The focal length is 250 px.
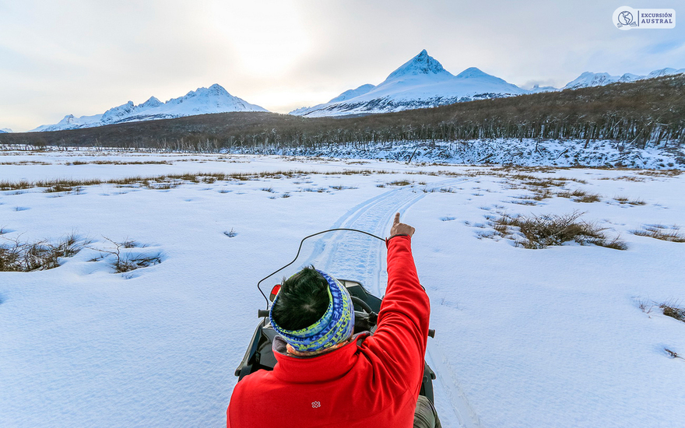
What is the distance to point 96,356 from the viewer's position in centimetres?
196

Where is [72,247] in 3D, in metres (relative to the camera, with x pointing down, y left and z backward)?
(0.53, 4.25, -3.88)

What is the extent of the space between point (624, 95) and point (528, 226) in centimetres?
7716

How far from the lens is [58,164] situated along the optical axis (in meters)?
17.5

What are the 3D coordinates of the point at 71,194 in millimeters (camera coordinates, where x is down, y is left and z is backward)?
(-591, 8401, -7629)

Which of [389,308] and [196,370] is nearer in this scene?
[389,308]

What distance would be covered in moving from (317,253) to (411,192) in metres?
7.65

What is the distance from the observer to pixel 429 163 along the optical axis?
35.2 m

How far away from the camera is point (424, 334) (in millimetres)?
1325

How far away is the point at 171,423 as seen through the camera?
1539 millimetres

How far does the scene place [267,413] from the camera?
88cm

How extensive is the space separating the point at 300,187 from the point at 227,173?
25.1ft

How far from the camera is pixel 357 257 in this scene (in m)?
4.17

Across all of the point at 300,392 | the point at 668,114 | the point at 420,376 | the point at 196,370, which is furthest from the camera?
the point at 668,114

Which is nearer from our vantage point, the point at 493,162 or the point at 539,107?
the point at 493,162

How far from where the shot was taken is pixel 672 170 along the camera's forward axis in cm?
2411

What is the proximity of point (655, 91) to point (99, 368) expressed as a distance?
85886 millimetres

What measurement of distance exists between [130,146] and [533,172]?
96755 mm

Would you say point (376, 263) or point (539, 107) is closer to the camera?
point (376, 263)

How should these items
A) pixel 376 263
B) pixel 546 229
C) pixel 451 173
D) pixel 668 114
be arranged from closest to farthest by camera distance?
pixel 376 263 → pixel 546 229 → pixel 451 173 → pixel 668 114

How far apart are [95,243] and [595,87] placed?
102 metres

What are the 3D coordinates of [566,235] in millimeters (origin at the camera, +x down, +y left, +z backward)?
(421, -4397, -4840)

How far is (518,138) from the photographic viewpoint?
4378 centimetres
